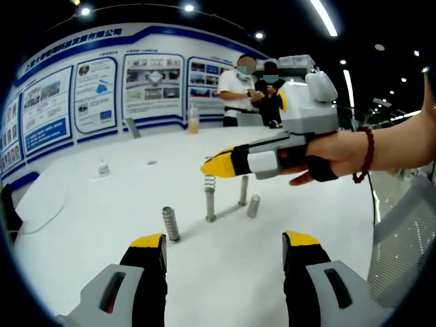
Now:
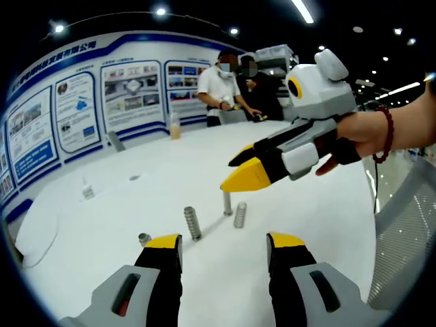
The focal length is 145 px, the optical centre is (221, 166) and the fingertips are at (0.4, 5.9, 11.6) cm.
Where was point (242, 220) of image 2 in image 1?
[255, 211]
